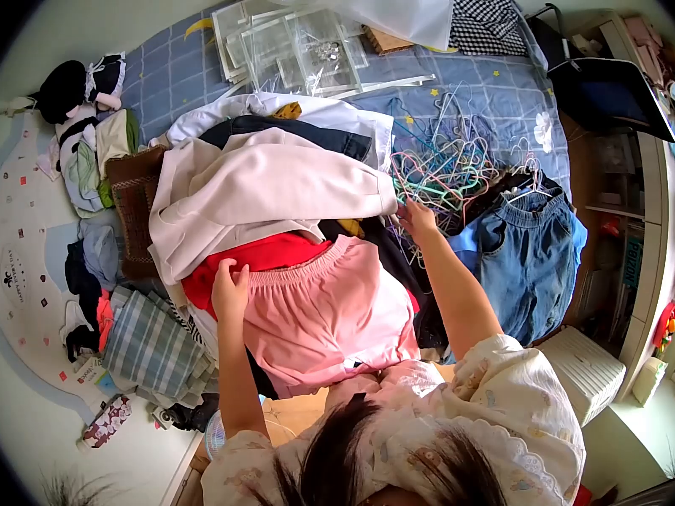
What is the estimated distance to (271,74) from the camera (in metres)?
0.630

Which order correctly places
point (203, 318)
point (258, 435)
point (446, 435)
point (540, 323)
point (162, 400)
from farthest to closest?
1. point (162, 400)
2. point (540, 323)
3. point (203, 318)
4. point (258, 435)
5. point (446, 435)

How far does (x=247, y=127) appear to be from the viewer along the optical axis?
1.913ft

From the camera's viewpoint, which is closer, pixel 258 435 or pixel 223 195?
pixel 258 435

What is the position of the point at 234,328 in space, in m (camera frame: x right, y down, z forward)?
(-0.187, 0.136, 0.429)

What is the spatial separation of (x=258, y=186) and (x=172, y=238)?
236 millimetres

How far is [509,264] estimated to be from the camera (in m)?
0.645

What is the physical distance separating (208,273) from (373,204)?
1.359ft

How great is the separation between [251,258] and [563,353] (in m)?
1.883

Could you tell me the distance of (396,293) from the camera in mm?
634

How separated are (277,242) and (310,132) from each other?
29.0 cm

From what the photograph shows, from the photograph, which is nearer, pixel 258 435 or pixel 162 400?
pixel 258 435

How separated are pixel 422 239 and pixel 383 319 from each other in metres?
0.234

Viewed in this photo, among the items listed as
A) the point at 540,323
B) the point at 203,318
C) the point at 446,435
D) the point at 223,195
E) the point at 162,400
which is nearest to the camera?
the point at 446,435

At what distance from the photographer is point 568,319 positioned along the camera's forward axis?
1.340 m

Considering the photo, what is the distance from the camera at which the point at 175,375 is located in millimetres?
801

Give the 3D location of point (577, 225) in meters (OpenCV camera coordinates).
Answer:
(0.916, -0.108, 0.668)

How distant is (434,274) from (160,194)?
0.634 m

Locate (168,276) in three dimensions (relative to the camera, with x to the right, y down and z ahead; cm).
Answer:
(-37.9, 5.2, 48.9)

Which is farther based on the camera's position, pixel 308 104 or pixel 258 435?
pixel 308 104

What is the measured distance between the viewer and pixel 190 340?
0.821 metres

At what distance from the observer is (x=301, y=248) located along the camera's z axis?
52.4 cm

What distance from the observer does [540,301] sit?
684mm
